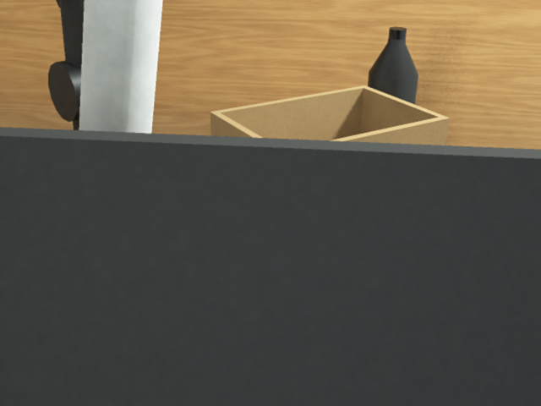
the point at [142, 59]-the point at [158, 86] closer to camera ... point at [142, 59]
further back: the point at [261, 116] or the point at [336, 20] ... point at [336, 20]
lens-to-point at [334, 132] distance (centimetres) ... 113
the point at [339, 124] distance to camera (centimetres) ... 113
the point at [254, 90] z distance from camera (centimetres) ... 156
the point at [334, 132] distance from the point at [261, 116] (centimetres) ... 16
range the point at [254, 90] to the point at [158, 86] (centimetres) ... 23
